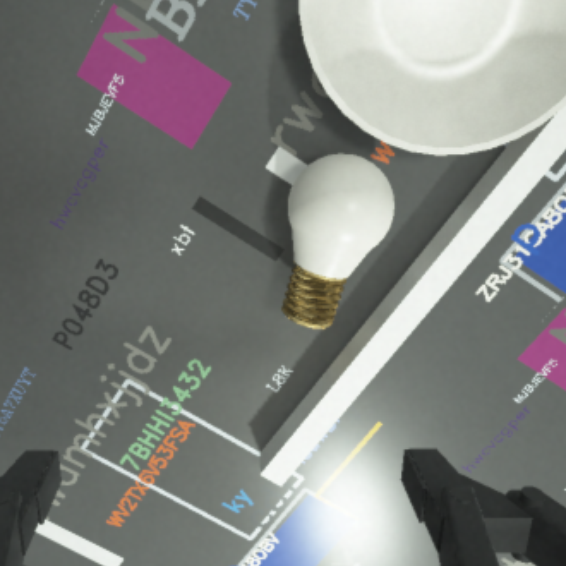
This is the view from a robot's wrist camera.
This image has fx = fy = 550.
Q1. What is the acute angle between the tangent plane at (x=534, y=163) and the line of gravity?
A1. 90 deg.

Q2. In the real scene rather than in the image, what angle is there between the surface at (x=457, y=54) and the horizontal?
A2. 0 deg.

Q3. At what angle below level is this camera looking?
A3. 68 deg.

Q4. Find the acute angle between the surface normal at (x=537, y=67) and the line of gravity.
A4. 40 deg.

